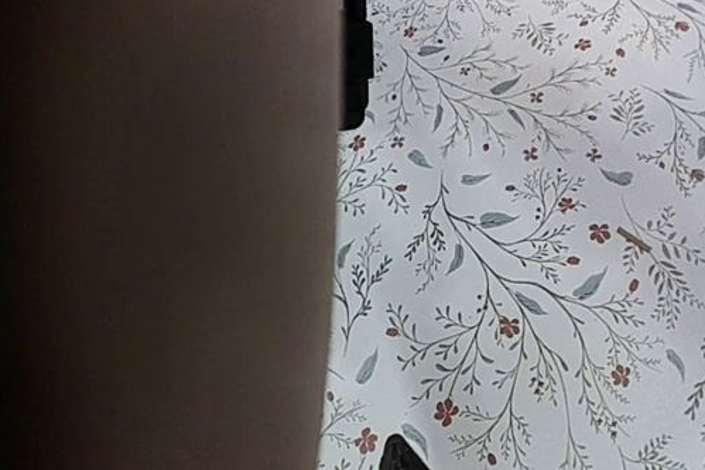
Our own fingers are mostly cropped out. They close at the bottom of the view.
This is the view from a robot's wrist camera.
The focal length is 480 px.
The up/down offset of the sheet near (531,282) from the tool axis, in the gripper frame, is 91 mm down.
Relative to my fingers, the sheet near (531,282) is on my right.
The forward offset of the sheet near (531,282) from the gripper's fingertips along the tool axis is 197 mm.
